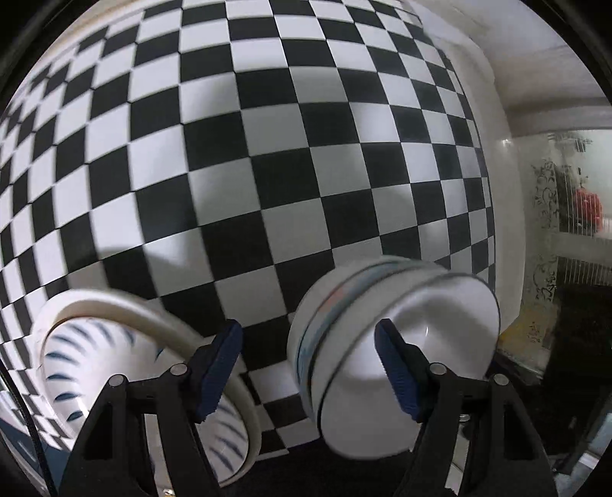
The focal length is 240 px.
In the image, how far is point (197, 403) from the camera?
61mm

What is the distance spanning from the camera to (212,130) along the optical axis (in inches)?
5.18

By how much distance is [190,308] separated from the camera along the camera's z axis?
147 millimetres

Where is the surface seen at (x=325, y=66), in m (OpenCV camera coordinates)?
(0.016, -0.159, 0.145)

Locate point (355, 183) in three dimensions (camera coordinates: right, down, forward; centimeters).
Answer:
(3.7, -5.7, 16.8)

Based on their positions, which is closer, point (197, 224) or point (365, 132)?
point (197, 224)

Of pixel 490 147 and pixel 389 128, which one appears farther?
pixel 490 147

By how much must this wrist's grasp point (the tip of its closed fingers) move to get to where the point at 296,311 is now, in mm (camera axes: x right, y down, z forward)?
(-7, 3, 36)

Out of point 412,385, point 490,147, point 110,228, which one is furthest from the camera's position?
point 490,147

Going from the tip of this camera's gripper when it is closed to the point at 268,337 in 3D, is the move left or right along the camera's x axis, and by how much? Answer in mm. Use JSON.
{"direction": "left", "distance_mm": 28}

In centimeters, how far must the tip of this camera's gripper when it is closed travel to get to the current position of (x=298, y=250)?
5.2

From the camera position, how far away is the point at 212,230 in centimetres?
14.3

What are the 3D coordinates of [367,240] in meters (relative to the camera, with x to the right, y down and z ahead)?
(0.047, -0.014, 0.178)

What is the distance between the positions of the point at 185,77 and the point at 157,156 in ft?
0.222

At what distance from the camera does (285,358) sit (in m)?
0.171

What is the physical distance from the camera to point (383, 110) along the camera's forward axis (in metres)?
0.166

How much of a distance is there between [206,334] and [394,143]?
8.49 inches

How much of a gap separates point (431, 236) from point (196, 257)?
20.0 centimetres

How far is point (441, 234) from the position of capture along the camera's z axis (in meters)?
0.203

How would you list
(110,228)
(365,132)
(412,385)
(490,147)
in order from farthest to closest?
(490,147), (365,132), (110,228), (412,385)

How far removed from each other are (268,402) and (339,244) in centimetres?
15.0

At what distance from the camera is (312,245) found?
6.49 inches

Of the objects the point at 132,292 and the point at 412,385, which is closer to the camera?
the point at 412,385

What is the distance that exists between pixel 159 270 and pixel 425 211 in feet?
0.733

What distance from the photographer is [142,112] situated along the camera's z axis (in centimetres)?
11.3

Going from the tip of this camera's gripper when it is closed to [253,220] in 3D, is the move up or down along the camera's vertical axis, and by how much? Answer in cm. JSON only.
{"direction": "up", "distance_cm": 6.0}

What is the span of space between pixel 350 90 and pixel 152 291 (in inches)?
8.58
